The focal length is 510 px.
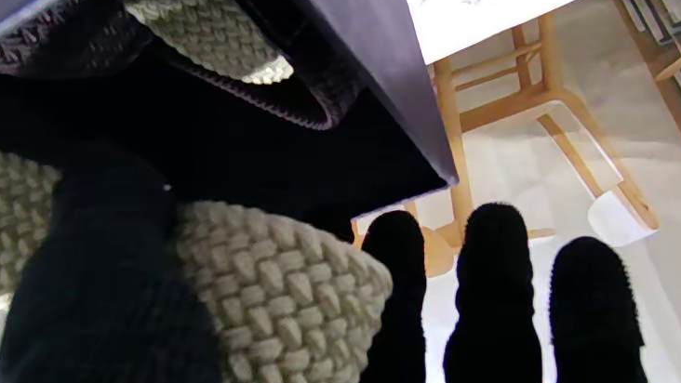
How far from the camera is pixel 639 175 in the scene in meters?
0.43

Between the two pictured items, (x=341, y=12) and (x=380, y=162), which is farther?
(x=380, y=162)

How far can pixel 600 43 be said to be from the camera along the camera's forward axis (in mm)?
487

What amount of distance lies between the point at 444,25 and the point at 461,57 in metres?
0.20

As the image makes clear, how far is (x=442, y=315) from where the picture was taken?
1.437 feet

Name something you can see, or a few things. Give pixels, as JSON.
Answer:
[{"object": "dark belt", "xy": [60, 40]}, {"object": "beige belt roll", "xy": [276, 300]}]

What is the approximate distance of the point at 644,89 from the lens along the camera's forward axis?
0.46 metres

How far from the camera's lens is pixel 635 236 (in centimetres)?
41.7

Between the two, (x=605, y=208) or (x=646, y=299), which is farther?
(x=605, y=208)

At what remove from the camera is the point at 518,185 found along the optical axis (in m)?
0.46

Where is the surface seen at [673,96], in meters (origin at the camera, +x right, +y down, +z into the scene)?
(0.302, -0.086, 0.447)

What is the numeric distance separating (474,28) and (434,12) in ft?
0.14

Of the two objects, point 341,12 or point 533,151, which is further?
point 533,151

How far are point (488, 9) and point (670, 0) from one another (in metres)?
0.28

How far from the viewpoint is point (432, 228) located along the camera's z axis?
1.546ft

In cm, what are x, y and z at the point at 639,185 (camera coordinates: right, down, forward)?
(26.0, -0.5, 42.8)

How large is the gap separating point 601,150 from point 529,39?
5.57 inches

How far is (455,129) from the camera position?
1.622 ft
